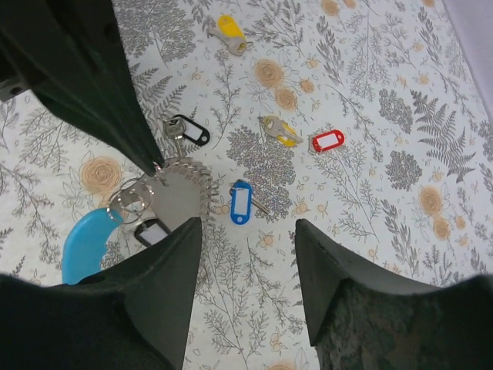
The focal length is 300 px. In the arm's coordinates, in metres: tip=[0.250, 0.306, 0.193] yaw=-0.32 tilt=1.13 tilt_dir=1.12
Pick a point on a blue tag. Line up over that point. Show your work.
Blue tag: at (242, 193)
Where the gripper would land: (203, 245)
Error right in the picture ≈ 0.041 m
Error up in the picture ≈ 0.060 m
Picture right, in the arm's axes = (cos(yaw), sin(yaw)) = (cos(-0.32), sin(-0.32)) = (0.949, -0.315)
Picture up, in the arm's axes = (-sin(yaw), cos(yaw)) = (0.315, 0.949)
Move = error right × picture right + error up × picture up = 0.041 × (0.949, -0.315) + 0.060 × (0.315, 0.949) = (0.058, 0.044) m
Target = tip + move = (0.250, 0.306) + (0.058, 0.044) = (0.308, 0.350) m
Distance to move = √(0.058² + 0.044²) = 0.073 m
Lined up before moving (within 0.02 m)? 0.073 ≥ 0.02, so no
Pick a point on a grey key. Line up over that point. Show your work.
Grey key: at (256, 202)
Where the gripper would land: (203, 245)
Error right in the picture ≈ 0.058 m
Error up in the picture ≈ 0.050 m
Picture right, in the arm's axes = (cos(yaw), sin(yaw)) = (cos(-0.32), sin(-0.32)) = (0.949, -0.315)
Picture up, in the arm's axes = (-sin(yaw), cos(yaw)) = (0.315, 0.949)
Move = error right × picture right + error up × picture up = 0.058 × (0.949, -0.315) + 0.050 × (0.315, 0.949) = (0.071, 0.029) m
Target = tip + move = (0.250, 0.306) + (0.071, 0.029) = (0.321, 0.335) m
Distance to move = √(0.071² + 0.029²) = 0.077 m
Lined up before moving (within 0.02 m)? 0.077 ≥ 0.02, so no
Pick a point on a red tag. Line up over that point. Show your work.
Red tag: at (324, 142)
Where the gripper would land: (203, 245)
Error right in the picture ≈ 0.150 m
Error up in the picture ≈ 0.133 m
Picture right, in the arm's axes = (cos(yaw), sin(yaw)) = (cos(-0.32), sin(-0.32)) = (0.949, -0.315)
Picture up, in the arm's axes = (-sin(yaw), cos(yaw)) = (0.315, 0.949)
Move = error right × picture right + error up × picture up = 0.150 × (0.949, -0.315) + 0.133 × (0.315, 0.949) = (0.184, 0.079) m
Target = tip + move = (0.250, 0.306) + (0.184, 0.079) = (0.434, 0.385) m
Distance to move = √(0.184² + 0.079²) = 0.200 m
Lined up before moving (within 0.02 m)? 0.200 ≥ 0.02, so no
